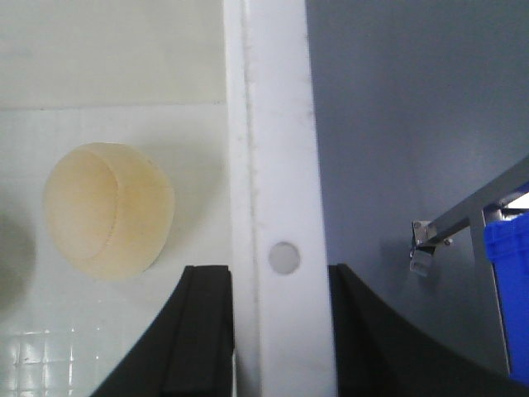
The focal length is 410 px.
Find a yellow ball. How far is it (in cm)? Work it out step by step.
Pixel: (108, 209)
Endpoints: (52, 172), (163, 247)
Span in the image = √((163 − 52)² + (247 − 172)²) = 134 px
True span ≈ 8.8 cm
Depth = focal length × true span ÷ span in the image = 410 × 8.8 ÷ 134 = 26.9 cm
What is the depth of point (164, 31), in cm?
23.6
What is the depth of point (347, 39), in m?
1.340
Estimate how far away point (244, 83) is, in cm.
9.7
